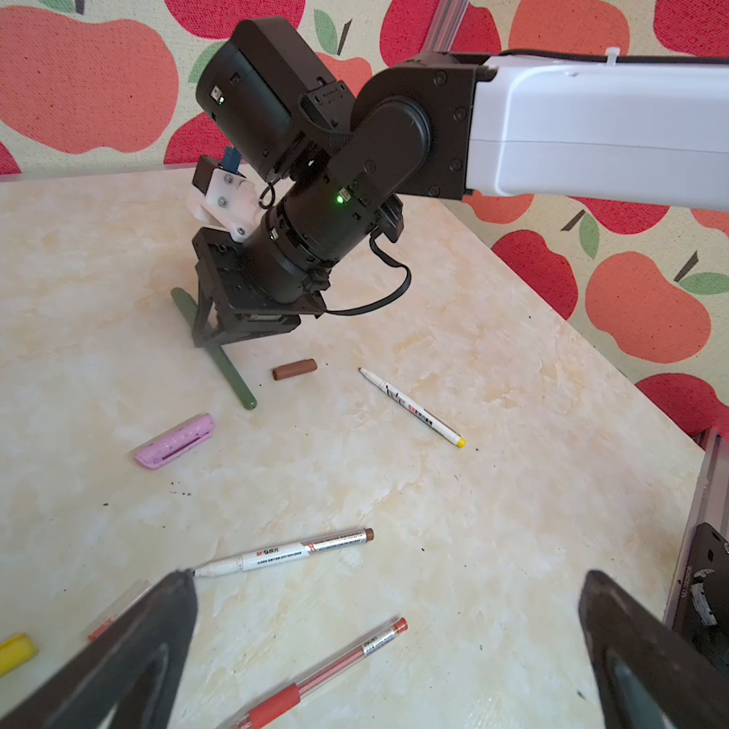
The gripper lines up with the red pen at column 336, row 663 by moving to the left.
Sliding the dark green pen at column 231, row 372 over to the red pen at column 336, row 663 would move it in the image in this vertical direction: down.
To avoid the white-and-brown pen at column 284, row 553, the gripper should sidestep right.
